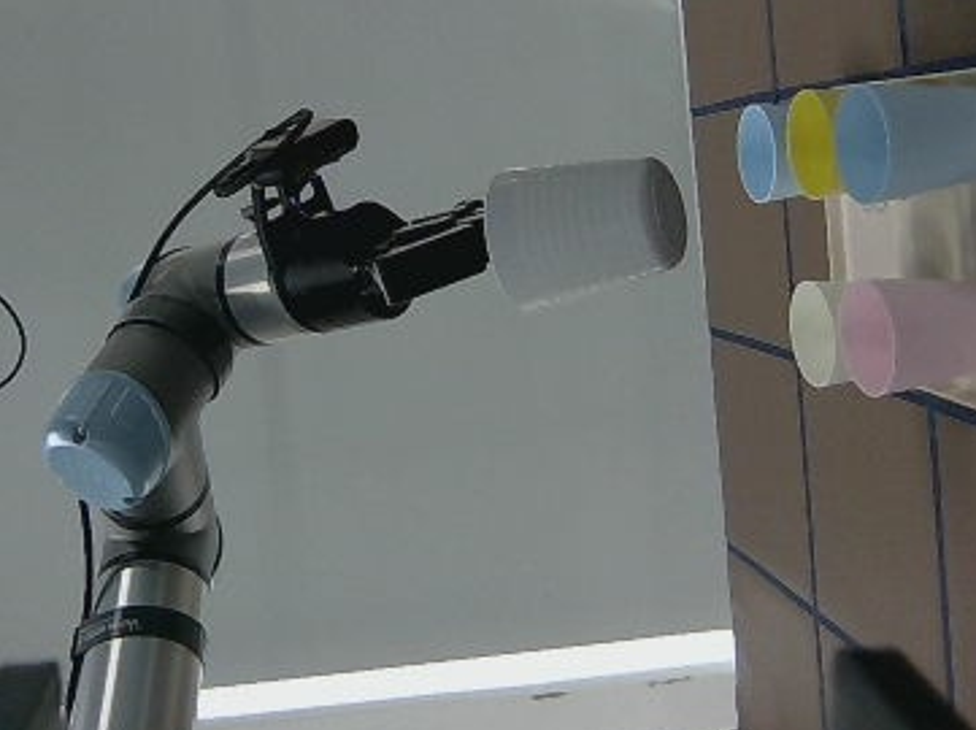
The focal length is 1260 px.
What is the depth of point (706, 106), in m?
1.324
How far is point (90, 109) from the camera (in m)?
2.616
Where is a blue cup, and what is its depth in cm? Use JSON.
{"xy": [912, 136], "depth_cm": 76.2}
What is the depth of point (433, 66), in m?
2.636
